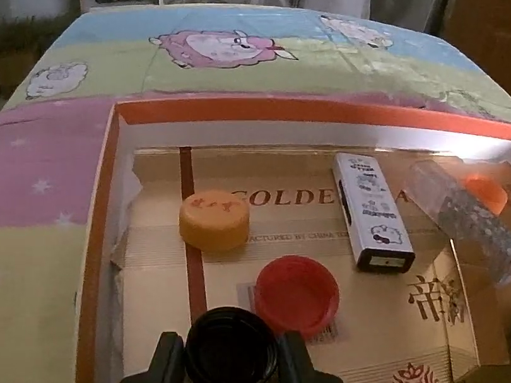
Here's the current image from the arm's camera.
Of the black cap seen at (231, 361) and the cartoon-sheep cloth, the one sitting further away is the cartoon-sheep cloth.
For the yellow-orange cap seen at (214, 221), the width is 2.9 cm.
The distance from the camera to the red cap seen at (299, 294) is 13.5 cm.
The Euclidean distance from the yellow-orange cap seen at (214, 221) to the black cap seen at (231, 361) measures 5.8 cm.
The range from the camera to the yellow-orange cap seen at (214, 221) is 15.5 cm.
